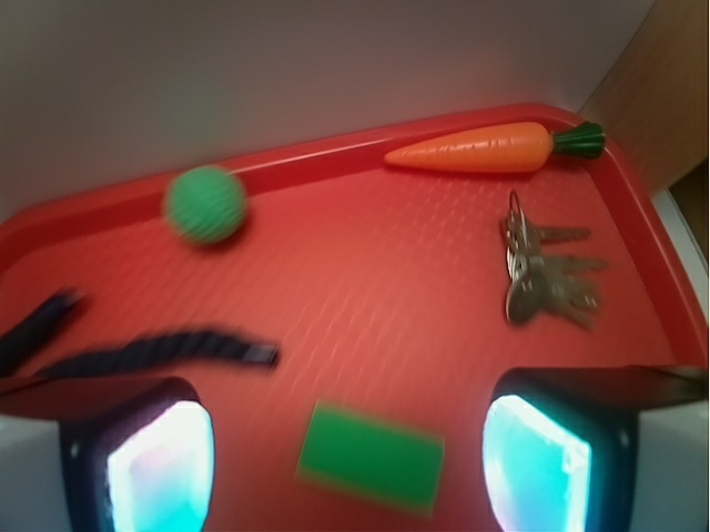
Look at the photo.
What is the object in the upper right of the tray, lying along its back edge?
A toy carrot
distance camera the carrot seen at column 488, row 147
[cm]
Close to 20.2 cm.
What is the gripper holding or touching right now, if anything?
Nothing
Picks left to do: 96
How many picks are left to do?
There are 96 picks left to do.
How far away does the surface at column 224, row 384 sit from the point where this was shot (cm)?
18.3 cm or so.
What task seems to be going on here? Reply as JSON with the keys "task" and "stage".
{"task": "picking up an object from the tray", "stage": "gripper open above the tray, nothing grasped yet"}
nearer the camera? the keys seen at column 544, row 272 or the green block seen at column 369, row 459
Should be the green block.
